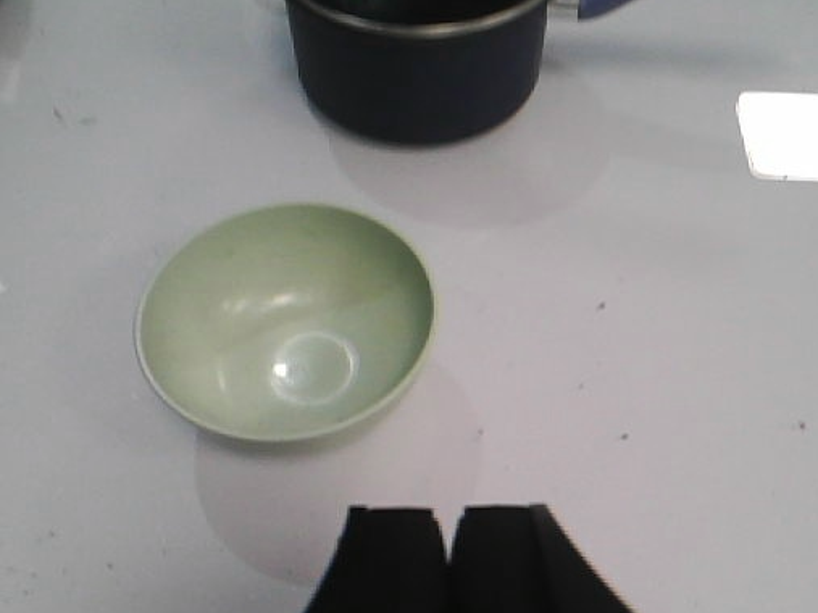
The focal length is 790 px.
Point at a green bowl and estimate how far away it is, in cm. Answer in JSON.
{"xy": [283, 326], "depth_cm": 42.5}
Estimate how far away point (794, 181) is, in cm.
48.5
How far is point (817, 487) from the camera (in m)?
0.376
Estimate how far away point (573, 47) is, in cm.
55.4
